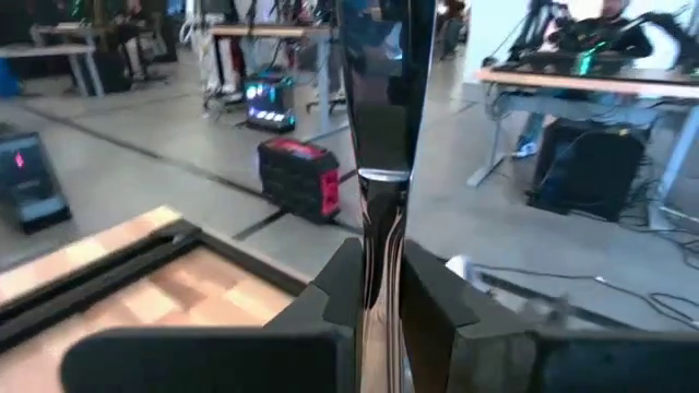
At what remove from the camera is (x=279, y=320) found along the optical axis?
0.198 ft

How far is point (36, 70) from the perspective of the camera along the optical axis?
173.69 inches

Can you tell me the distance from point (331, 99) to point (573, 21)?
198.2 cm

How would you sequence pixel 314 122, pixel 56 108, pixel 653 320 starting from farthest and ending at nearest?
pixel 56 108
pixel 314 122
pixel 653 320

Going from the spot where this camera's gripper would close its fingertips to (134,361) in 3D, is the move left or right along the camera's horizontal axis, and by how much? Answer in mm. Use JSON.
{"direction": "left", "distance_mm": 31}

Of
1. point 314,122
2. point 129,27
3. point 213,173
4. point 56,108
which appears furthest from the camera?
point 129,27

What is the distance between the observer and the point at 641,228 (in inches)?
76.30

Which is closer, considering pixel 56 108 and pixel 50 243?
pixel 50 243

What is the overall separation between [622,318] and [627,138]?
0.96 m

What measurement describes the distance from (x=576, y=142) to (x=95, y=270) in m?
2.23

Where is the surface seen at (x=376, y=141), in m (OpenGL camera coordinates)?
(0.007, 0.012, -0.083)

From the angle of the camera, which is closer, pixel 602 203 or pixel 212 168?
pixel 602 203

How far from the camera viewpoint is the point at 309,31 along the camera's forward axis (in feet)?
9.22

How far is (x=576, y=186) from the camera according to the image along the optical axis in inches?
80.57

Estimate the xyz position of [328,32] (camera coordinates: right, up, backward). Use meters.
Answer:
(-0.157, 1.299, -2.834)

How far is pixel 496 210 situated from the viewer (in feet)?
6.95

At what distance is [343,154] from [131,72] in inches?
148.61

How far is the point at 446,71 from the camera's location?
17.573 ft

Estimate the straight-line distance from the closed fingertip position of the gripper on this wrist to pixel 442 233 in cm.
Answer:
187.6

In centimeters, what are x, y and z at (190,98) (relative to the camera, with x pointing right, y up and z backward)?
(-201.6, 122.4, -453.0)

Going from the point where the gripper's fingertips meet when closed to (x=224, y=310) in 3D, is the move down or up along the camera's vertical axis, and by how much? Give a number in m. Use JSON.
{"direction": "down", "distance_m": 0.134}

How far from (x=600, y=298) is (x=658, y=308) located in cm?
20.6

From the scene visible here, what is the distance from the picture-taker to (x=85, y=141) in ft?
10.38

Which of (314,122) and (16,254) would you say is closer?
(16,254)

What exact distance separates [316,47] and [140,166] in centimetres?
175.1

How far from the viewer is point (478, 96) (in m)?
4.69

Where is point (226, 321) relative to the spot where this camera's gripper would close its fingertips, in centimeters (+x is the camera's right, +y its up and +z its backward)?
(-16.3, -14.2, -33.6)
